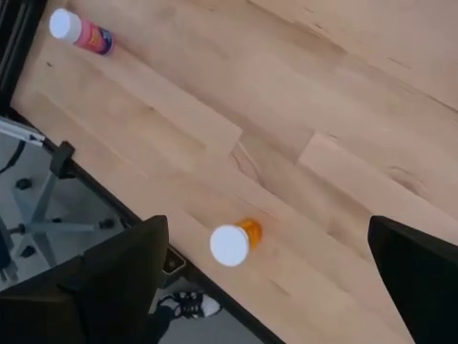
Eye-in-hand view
gripper to the orange bottle @ 234,241: go left or go right?
A: left B: right
A
Along the approach axis only, how far from the fingertips to the orange bottle @ 234,241?
A: 2.8 in B: 4.6 in C: 1.7 in D: 7.7 in
D
In the image, to point at the orange bottle @ 234,241, up or down for the end effector?
A: down B: up
A
